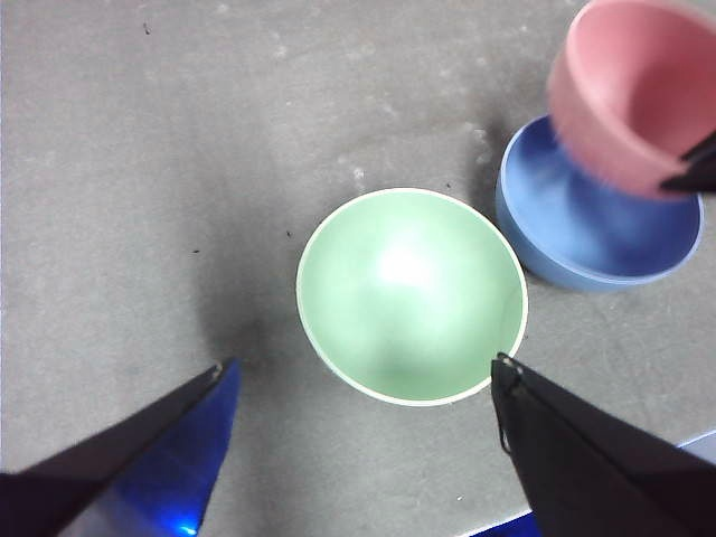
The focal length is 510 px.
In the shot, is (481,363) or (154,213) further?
(154,213)

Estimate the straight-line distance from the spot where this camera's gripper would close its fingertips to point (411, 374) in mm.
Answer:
223

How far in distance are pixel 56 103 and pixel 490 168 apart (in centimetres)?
38.8

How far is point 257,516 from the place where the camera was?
0.334m

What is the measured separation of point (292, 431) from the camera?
35.7cm

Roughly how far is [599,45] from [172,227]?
1.121 ft

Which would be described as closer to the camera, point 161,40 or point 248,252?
point 248,252

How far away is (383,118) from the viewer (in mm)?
470

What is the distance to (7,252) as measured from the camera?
393 mm

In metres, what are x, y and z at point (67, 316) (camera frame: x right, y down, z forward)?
(-0.221, 0.035, 0.377)

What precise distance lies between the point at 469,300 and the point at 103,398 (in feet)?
0.874

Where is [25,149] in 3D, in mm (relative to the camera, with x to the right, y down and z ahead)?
(-288, -101, 429)

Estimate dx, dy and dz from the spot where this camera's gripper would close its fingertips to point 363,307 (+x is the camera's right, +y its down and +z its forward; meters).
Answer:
(-0.003, 0.002, 0.255)

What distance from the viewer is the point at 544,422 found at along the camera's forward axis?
102mm

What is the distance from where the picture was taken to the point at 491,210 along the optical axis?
0.438m

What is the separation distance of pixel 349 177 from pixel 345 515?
0.264 metres

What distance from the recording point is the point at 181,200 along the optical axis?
16.57 inches

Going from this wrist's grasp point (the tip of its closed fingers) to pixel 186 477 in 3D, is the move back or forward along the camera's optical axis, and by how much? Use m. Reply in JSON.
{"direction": "back", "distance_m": 0.032}

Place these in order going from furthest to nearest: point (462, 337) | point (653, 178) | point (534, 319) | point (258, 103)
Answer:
point (258, 103) → point (534, 319) → point (462, 337) → point (653, 178)

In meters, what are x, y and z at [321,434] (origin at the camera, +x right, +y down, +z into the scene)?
(-0.032, 0.116, 0.357)

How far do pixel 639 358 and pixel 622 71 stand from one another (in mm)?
214

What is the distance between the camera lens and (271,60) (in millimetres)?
487

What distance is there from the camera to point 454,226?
36.3 cm

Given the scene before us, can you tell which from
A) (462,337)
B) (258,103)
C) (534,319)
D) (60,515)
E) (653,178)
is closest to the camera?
(60,515)

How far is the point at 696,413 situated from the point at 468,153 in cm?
27.4

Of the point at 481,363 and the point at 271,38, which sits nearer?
the point at 481,363

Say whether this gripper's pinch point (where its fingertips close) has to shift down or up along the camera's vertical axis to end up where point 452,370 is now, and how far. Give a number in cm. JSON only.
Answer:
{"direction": "down", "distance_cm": 4.0}
